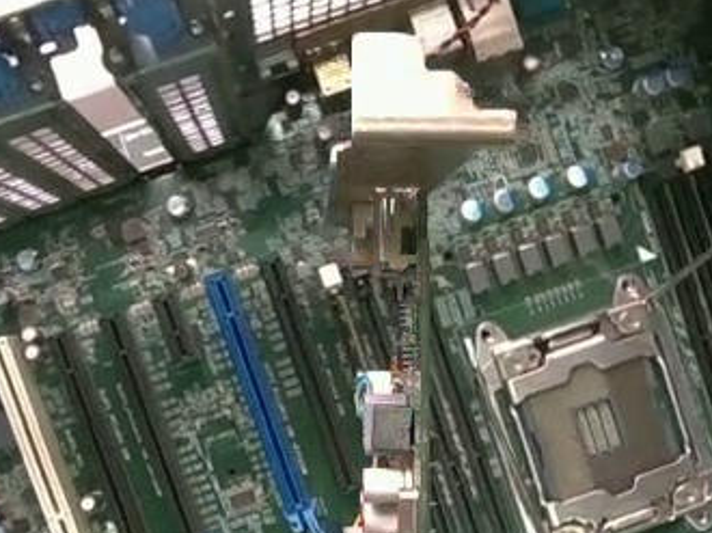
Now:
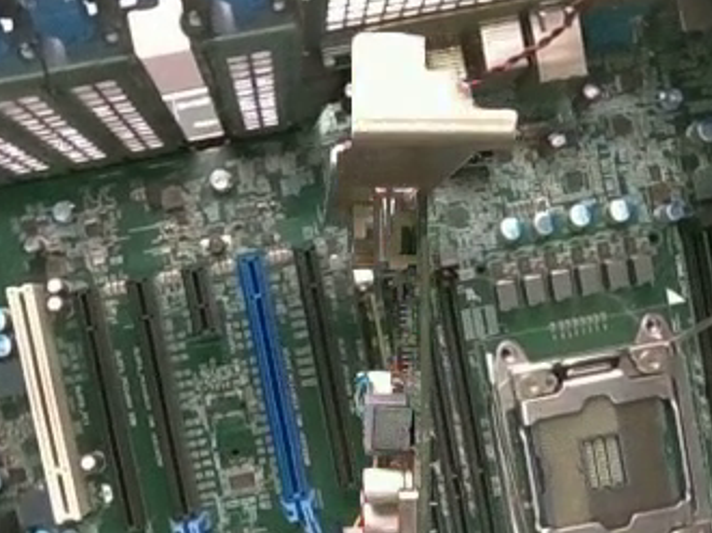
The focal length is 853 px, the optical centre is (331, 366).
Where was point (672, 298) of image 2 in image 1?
[643, 256]
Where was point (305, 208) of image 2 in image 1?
[265, 220]
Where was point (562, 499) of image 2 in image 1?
[562, 471]
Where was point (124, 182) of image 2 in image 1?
[82, 222]
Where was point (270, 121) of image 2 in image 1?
[217, 141]
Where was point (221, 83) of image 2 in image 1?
[157, 112]
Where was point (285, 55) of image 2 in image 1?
[214, 75]
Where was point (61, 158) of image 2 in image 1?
[16, 208]
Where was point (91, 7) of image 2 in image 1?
[12, 60]
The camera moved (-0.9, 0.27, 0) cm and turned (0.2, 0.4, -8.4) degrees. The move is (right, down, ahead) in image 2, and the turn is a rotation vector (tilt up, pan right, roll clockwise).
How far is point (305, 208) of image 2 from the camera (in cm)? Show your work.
Match in image 1: (265, 220)
Lens distortion: small
With the camera's turn undone = (265, 220) rotated by (-0.2, -0.4, 8.4) degrees = (281, 214)
Shift in x = 281 - 305 = -24 px
Pixels from centre = 281 - 331 = -50 px
Depth = (focal length × move right - pixels from centre × move ahead) / shift = (853 × (-0.9) - (-50) × 0) / (-24) = (-767.7 - 0) / (-24) = -767.7 / (-24) = 32.0 cm
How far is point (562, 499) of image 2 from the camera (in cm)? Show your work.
Match in image 1: (562, 471)
Lens distortion: small
With the camera's turn undone = (562, 471) rotated by (-0.2, -0.4, 8.4) degrees = (538, 506)
Shift in x = 538 - 562 = -24 px
Pixels from centre = 538 - 331 = 207 px
Depth = (focal length × move right - pixels from centre × move ahead) / shift = (853 × (-0.9) - 207 × 0) / (-24) = (-767.7 - 0) / (-24) = -767.7 / (-24) = 32.0 cm
